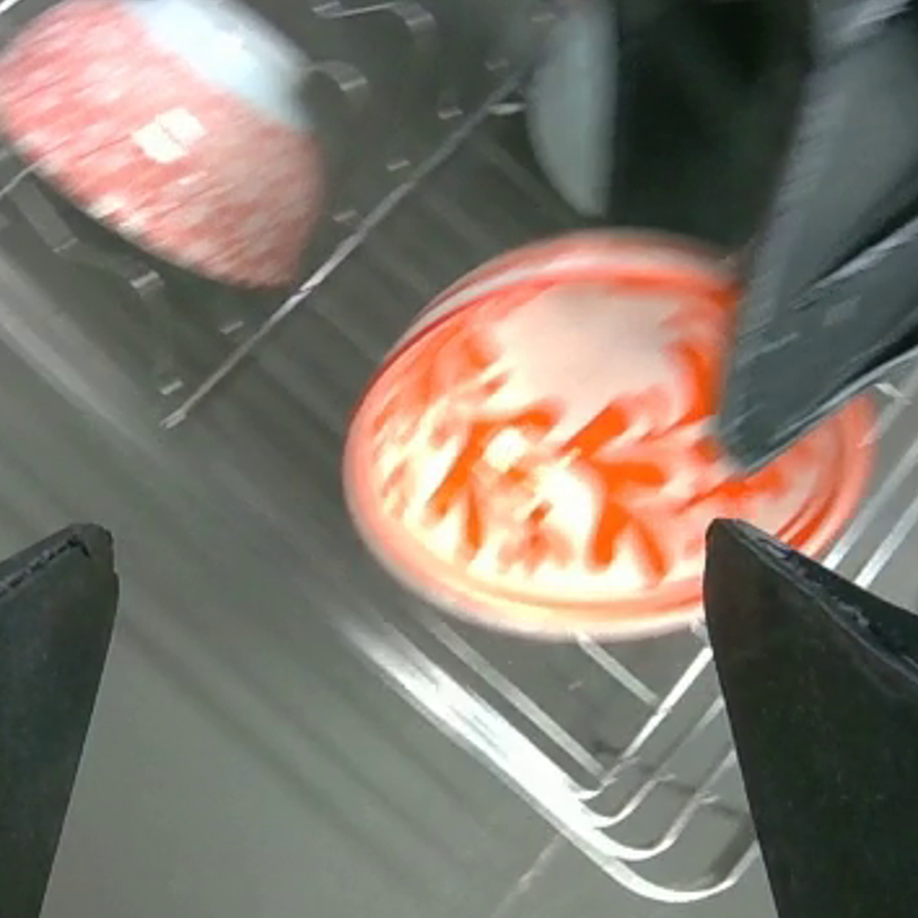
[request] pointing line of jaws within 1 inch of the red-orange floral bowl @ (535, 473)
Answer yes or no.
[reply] no
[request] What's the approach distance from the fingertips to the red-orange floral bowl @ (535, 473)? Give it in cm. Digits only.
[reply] 5.0
